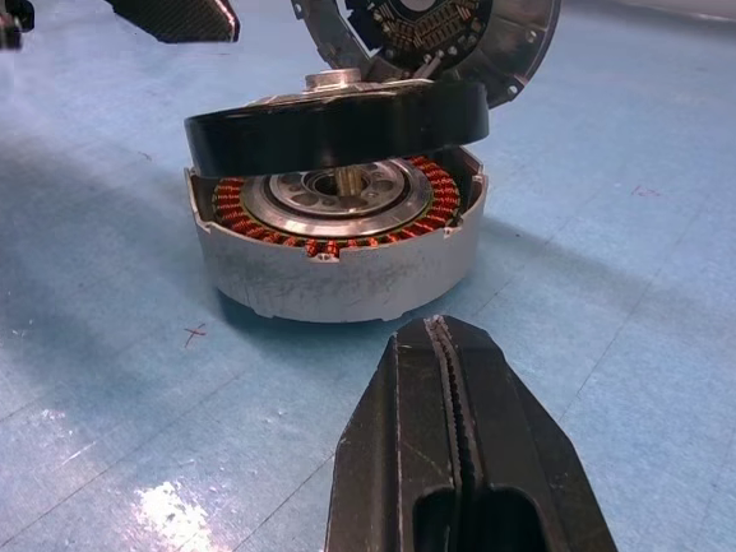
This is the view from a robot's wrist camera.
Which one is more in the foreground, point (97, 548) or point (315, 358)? Point (97, 548).
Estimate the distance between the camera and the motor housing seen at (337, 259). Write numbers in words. Thirteen centimetres.
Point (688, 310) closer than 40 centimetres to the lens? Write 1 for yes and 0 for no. 1
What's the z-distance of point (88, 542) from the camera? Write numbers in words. Ten centimetres.
